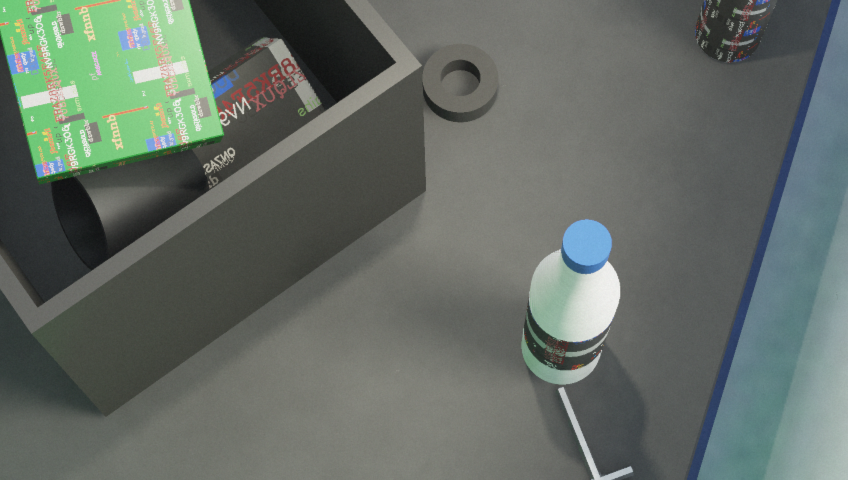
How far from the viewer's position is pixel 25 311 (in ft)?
3.125

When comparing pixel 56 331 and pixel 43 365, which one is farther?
pixel 43 365

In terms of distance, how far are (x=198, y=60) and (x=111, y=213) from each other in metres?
0.119

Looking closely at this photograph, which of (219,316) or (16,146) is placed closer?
(219,316)

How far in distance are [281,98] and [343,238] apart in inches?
4.57

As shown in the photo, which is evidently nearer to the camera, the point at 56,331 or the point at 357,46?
the point at 56,331

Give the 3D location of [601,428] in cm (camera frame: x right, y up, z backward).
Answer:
(13.2, -14.0, -114.6)

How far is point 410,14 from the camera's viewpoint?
1266 mm

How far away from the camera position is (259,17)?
126.4 centimetres

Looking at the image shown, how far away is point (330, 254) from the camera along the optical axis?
118.7 cm

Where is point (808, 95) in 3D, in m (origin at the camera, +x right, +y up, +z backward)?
(0.525, 0.197, -2.108)

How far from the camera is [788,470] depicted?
1.197 m

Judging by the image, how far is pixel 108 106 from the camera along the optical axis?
3.347ft

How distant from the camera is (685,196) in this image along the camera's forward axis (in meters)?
1.208

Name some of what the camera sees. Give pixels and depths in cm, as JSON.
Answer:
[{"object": "bottle", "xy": [571, 306], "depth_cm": 100.8}]

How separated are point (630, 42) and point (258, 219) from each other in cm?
38.3

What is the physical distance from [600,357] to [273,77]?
32.3 centimetres

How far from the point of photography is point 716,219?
1201 mm
